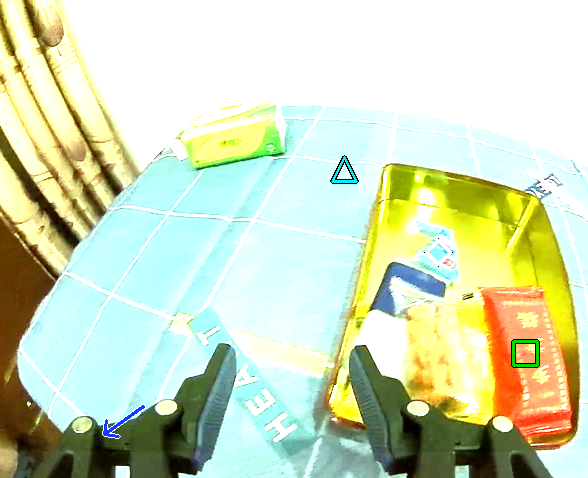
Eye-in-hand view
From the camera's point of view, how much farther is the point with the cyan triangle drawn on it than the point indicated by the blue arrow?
29.7 cm
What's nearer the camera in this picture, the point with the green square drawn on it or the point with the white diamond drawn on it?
the point with the green square drawn on it
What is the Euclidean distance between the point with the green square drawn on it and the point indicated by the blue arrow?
20.9 cm
